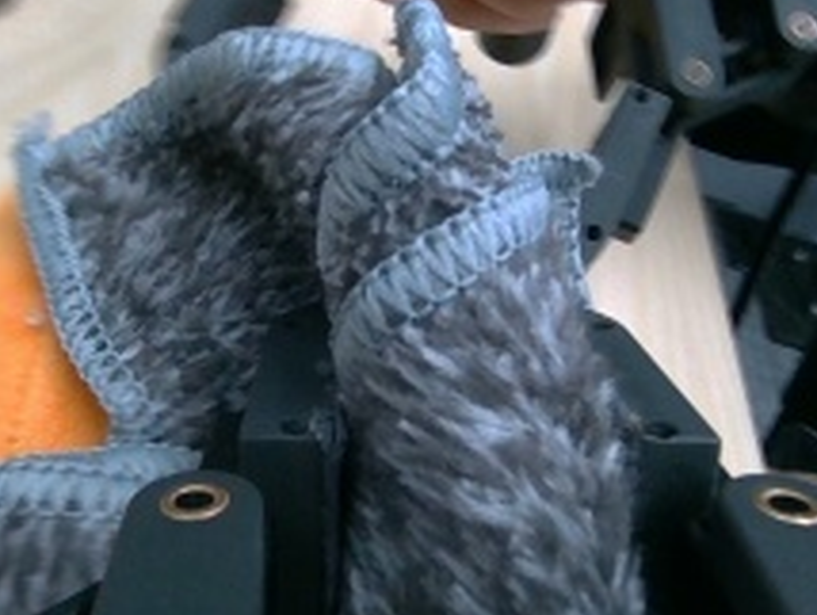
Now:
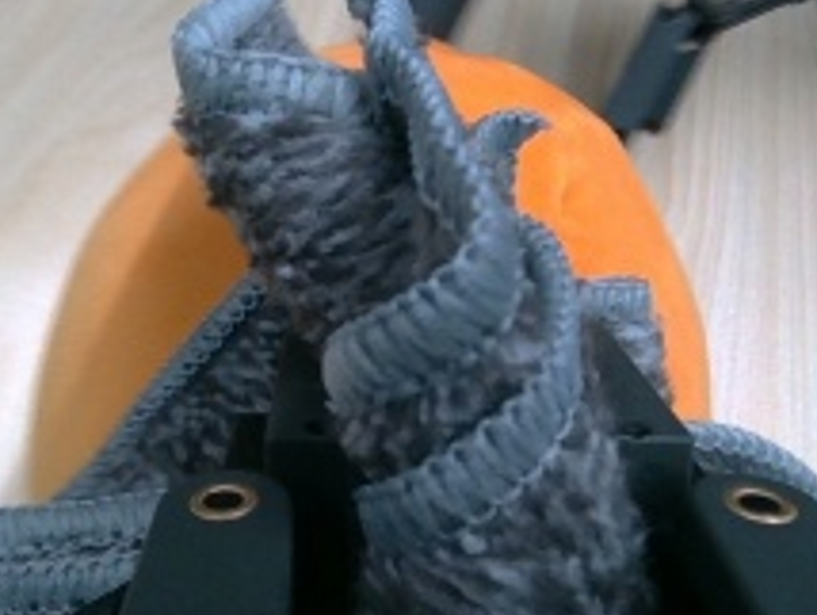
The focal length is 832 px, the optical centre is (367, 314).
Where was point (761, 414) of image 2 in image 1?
hidden
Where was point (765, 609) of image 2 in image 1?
on the gripper
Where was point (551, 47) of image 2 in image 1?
hidden
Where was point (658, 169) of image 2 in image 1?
hidden
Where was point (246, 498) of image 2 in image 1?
on the gripper
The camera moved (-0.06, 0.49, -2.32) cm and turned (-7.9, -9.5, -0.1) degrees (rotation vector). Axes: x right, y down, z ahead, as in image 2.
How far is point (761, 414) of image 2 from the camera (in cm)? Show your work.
Same point in image 1: hidden, so can't triangulate
Depth ≈ 22.7 cm
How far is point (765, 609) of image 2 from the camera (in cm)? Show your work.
Same point in image 1: it moves with the camera, so can't triangulate
Depth ≈ 5.8 cm
